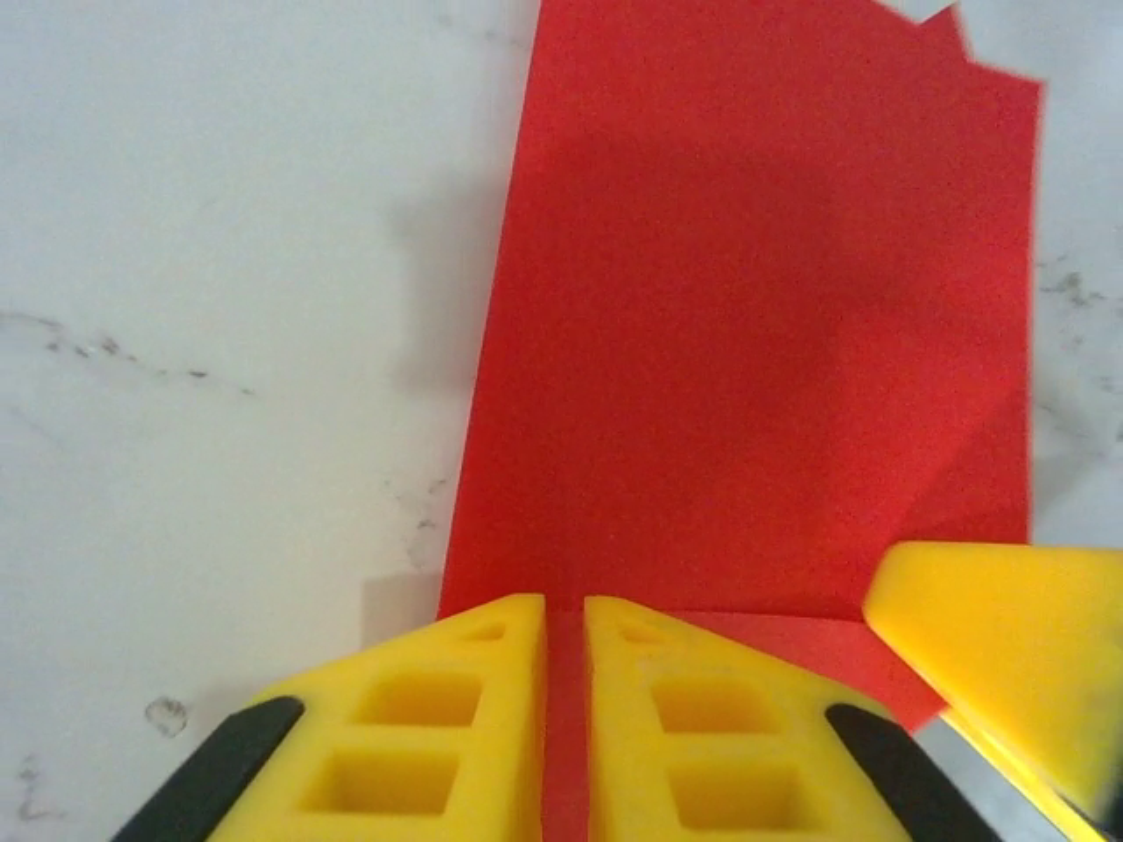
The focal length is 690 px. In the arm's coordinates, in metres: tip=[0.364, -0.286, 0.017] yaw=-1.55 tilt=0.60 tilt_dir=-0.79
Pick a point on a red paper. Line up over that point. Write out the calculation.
Red paper: pixel (755, 363)
Where the gripper would land: (547, 616)
Error right in the image: about 0.037 m
Error up in the image: about 0.036 m
Image right, in the arm's axes = (cos(yaw), sin(yaw)) = (cos(-1.55), sin(-1.55)) = (0.021, -1.000)
Image up, in the arm's axes = (-sin(yaw), cos(yaw)) = (1.000, 0.021)
Move = error right * image right + error up * image up = 0.037 * (0.021, -1.000) + 0.036 * (1.000, 0.021) = (0.037, -0.036) m
New position = tip + move = (0.364, -0.286) + (0.037, -0.036) = (0.401, -0.322) m
Length of the move = sqrt(0.037^2 + (-0.036)^2) = 0.052 m
Lined up already (within 0.02 m)? 0.052 >= 0.02, so no
